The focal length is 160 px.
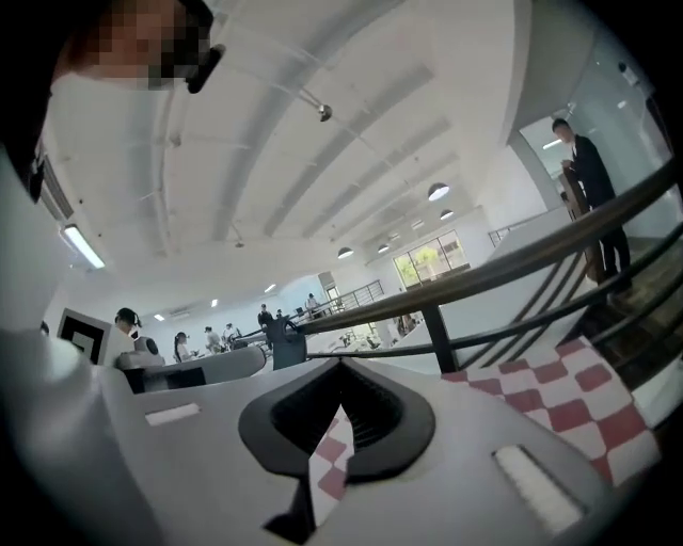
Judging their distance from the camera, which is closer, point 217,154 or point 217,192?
point 217,154

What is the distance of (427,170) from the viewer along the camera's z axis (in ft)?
12.632

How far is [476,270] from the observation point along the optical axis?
0.403 m

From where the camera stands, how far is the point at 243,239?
4.114 m

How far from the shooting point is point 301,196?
3.464 m

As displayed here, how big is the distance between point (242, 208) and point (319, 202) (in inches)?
77.87

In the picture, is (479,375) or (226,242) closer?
(479,375)

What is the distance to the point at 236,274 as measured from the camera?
12.690 ft

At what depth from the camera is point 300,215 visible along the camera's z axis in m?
4.407

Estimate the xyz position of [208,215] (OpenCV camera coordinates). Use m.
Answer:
(-2.803, -1.252, 2.702)

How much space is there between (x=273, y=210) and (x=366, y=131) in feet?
8.971

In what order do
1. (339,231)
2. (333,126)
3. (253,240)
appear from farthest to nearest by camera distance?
1. (339,231)
2. (253,240)
3. (333,126)

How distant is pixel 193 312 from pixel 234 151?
4.595 m

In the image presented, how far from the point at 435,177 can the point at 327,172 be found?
3285mm

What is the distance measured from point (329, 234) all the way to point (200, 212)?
3.888m

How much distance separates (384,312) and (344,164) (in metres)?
3.639

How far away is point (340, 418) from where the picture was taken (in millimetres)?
420

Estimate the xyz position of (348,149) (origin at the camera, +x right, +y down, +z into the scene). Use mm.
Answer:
(118, -2538, 2773)

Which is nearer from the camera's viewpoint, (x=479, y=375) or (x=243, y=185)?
(x=479, y=375)

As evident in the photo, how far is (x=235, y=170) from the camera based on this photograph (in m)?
2.127

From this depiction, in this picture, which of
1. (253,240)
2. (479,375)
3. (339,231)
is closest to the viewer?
(479,375)

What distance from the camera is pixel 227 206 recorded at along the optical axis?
2.762m

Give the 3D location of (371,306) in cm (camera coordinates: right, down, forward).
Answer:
(12.1, 12.8, 65.1)
